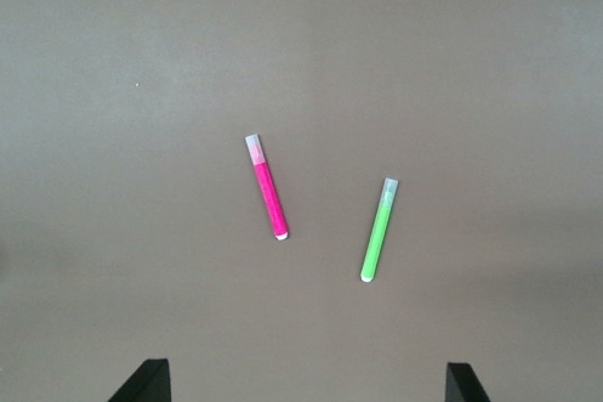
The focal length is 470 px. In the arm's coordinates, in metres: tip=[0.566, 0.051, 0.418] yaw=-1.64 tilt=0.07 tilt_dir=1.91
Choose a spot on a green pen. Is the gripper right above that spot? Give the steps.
Green pen: at (391, 183)
Going straight down, the gripper lands at: (353, 203)
Error right in the image ≈ 0.045 m
Error up in the image ≈ 0.024 m
Image right, in the arm's axes = (cos(yaw), sin(yaw)) = (cos(-1.64), sin(-1.64)) = (-0.069, -0.998)
Image up, in the arm's axes = (-sin(yaw), cos(yaw)) = (0.998, -0.069)
Move = error right · image right + error up · image up = 0.045 · (-0.069, -0.998) + 0.024 · (0.998, -0.069) = (0.021, -0.047) m
Target = tip + move = (0.566, 0.051) + (0.021, -0.047) = (0.587, 0.004) m
Length of the move = √(0.021² + (-0.047)²) = 0.051 m
Lined up (within 0.02 m)? 0.051 ≥ 0.02, so no
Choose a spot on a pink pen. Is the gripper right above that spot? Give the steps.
Pink pen: at (252, 141)
Going straight down, the gripper lands at: (353, 203)
Error right in the image ≈ -0.121 m
Error up in the image ≈ 0.077 m
Image right, in the arm's axes = (cos(yaw), sin(yaw)) = (cos(-1.64), sin(-1.64)) = (-0.069, -0.998)
Image up, in the arm's axes = (-sin(yaw), cos(yaw)) = (0.998, -0.069)
Move = error right · image right + error up · image up = -0.121 · (-0.069, -0.998) + 0.077 · (0.998, -0.069) = (0.085, 0.115) m
Target = tip + move = (0.566, 0.051) + (0.085, 0.115) = (0.651, 0.166) m
Length of the move = √(0.085² + 0.115²) = 0.143 m
Lined up (within 0.02 m)? 0.143 ≥ 0.02, so no
